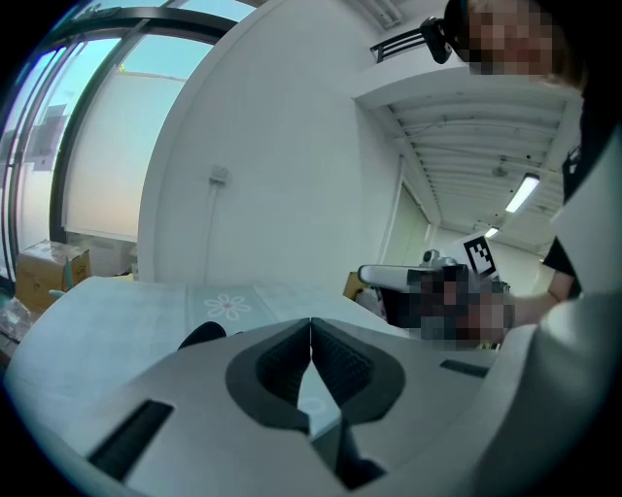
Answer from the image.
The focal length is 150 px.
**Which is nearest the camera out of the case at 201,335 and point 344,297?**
case at 201,335

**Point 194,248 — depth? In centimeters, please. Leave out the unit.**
65.6

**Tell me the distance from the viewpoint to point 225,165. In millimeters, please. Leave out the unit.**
646

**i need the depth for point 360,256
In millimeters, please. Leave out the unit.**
1549

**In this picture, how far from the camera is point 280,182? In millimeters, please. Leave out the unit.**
847

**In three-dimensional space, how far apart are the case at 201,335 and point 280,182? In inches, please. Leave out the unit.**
33.1

